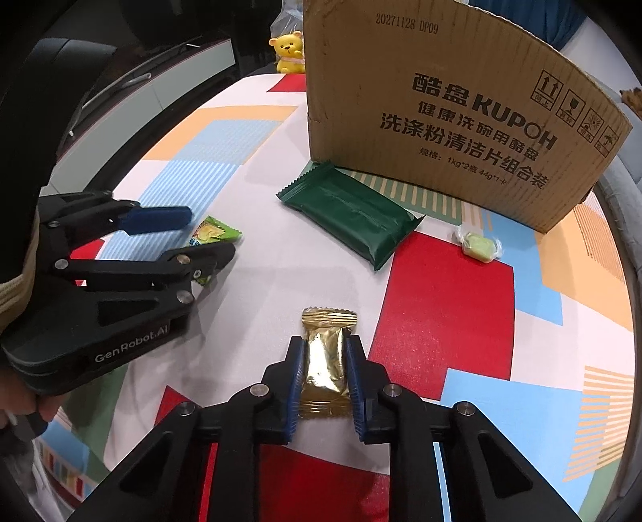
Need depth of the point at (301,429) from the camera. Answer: 4.3 inches
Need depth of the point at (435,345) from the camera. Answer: 5.0 inches
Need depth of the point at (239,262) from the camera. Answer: 6.1 inches
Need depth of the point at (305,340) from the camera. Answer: 4.7 inches
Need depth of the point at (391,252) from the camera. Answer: 5.8 inches
